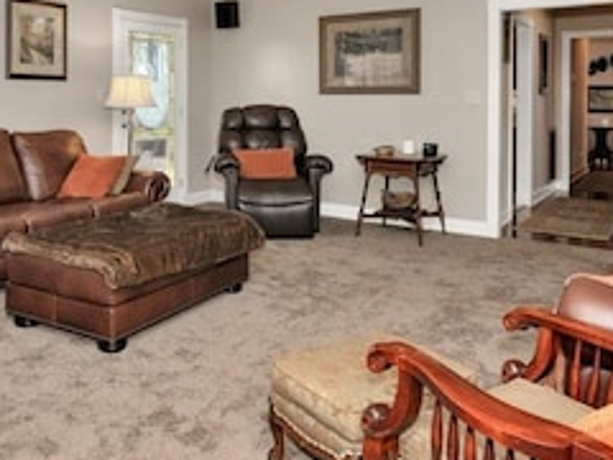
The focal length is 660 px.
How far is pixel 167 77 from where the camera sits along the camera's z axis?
6.58m

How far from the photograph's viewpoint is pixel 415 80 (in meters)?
6.04

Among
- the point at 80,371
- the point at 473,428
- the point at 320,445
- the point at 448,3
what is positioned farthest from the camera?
the point at 448,3

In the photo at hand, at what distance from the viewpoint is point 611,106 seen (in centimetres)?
1024

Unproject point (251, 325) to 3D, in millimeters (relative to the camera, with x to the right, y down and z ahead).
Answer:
(-311, 462, 3553)

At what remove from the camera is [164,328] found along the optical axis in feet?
11.3

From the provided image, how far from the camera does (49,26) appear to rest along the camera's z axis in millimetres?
5075

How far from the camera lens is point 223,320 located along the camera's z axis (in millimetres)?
3606

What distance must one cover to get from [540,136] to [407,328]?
16.0ft

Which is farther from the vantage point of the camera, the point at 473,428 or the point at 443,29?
the point at 443,29

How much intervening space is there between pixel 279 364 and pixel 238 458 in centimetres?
38

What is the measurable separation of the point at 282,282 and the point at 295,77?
9.71 ft

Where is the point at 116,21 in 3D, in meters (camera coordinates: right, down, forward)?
(-1.79, -1.94, 5.75)

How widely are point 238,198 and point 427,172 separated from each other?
1.63 meters

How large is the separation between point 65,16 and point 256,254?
2581 millimetres

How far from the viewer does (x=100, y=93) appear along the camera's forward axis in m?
5.74

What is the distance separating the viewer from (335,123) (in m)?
6.53

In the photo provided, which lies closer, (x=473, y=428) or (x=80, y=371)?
(x=473, y=428)

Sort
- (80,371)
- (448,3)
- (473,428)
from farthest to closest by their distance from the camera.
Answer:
(448,3), (80,371), (473,428)

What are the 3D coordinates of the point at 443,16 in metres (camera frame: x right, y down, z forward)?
(1.18, -1.90, 5.80)

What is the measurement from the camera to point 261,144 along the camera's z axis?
20.2 ft

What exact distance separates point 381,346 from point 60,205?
3.07m
